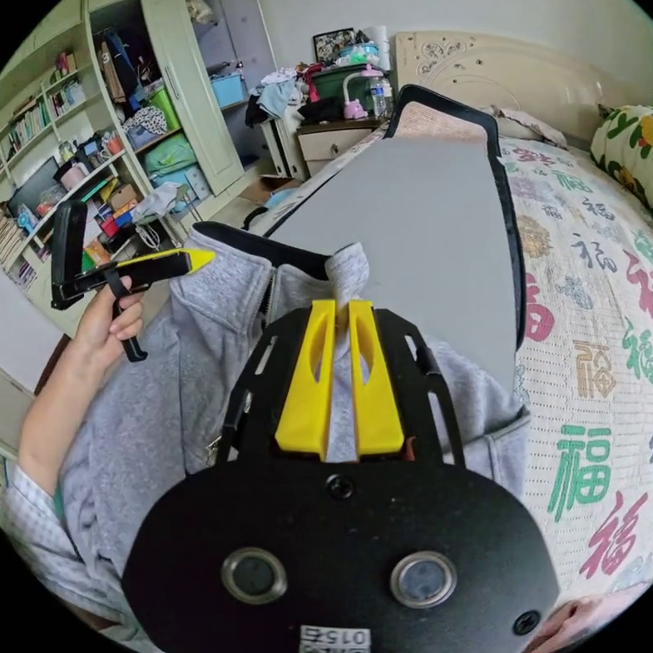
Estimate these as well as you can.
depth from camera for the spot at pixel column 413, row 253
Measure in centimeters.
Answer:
~37.7 centimeters
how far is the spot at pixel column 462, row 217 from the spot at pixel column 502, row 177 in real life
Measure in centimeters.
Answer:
~34.3 centimeters
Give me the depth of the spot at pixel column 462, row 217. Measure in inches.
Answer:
~16.1 inches
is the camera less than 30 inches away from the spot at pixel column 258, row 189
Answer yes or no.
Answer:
no
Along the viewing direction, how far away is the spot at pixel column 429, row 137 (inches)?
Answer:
~31.7 inches
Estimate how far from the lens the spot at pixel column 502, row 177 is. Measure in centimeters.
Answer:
~49.8 centimeters
